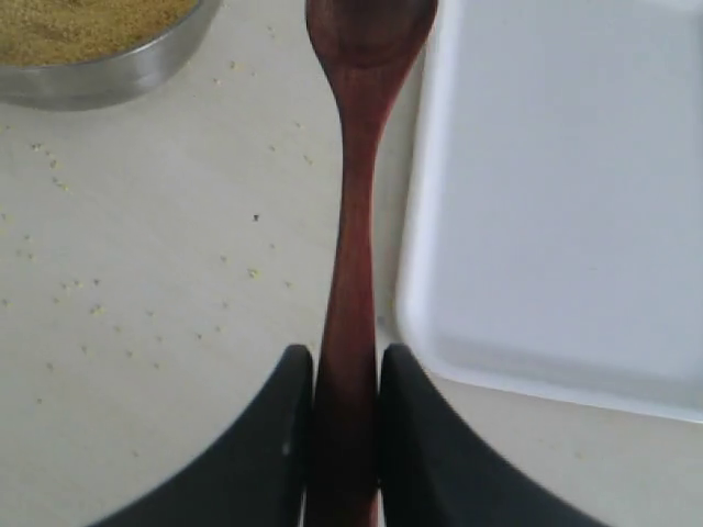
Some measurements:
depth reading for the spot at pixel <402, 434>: 0.084 metres
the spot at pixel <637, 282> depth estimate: 0.286 metres
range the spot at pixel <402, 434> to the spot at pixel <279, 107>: 0.218 metres
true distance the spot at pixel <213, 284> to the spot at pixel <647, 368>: 0.217 metres
